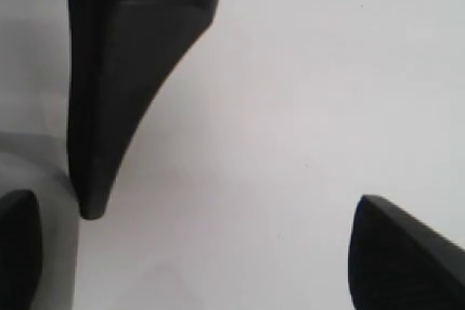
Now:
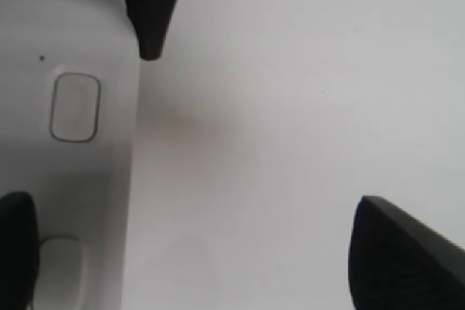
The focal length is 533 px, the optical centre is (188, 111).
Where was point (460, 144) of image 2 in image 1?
hidden
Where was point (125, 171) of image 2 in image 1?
out of view
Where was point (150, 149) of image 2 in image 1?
out of view
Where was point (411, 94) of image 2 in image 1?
hidden
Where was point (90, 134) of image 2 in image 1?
out of view
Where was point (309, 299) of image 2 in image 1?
out of view
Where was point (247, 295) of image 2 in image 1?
out of view
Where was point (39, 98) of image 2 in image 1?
out of view
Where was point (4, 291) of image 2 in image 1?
on the gripper
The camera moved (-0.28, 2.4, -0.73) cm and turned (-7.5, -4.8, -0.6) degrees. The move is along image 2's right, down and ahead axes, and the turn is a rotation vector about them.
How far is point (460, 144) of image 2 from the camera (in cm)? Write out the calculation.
Same point in image 1: hidden, so can't triangulate
Depth: about 18.4 cm
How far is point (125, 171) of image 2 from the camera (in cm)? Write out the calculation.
Same point in image 1: out of view, so can't triangulate
Depth: about 13.8 cm
